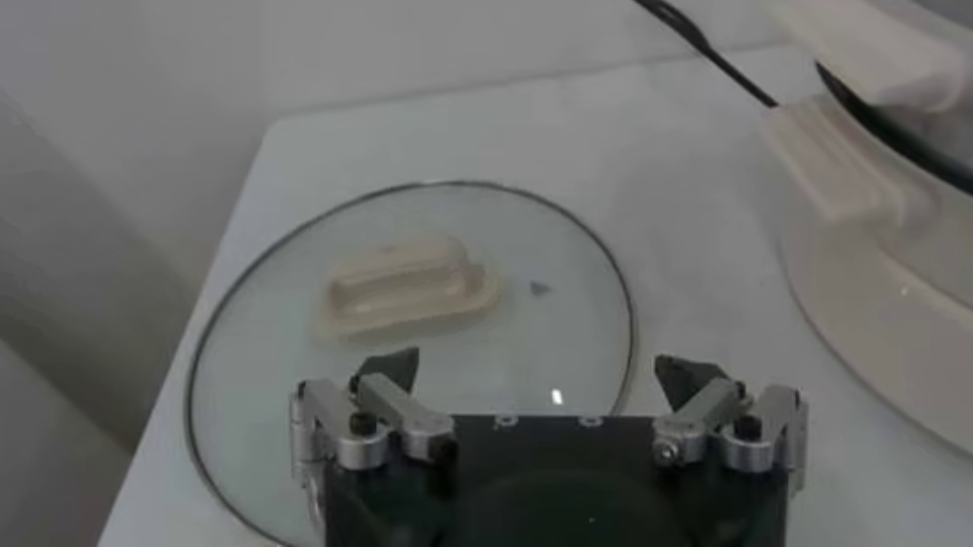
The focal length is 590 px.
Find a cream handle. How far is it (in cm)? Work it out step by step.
Location: (409, 285)
Opposite edges: (323, 297), (487, 266)
Size in the image = sqrt((487 - 323)^2 + (297 - 266)^2) = 167 px
Actual size: about 9.8 cm
Depth = focal length * actual size / size in the image = 590 * 9.8 / 167 = 34.6 cm
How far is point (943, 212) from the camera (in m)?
0.23
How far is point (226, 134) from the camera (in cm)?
59.1
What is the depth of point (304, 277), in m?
0.41
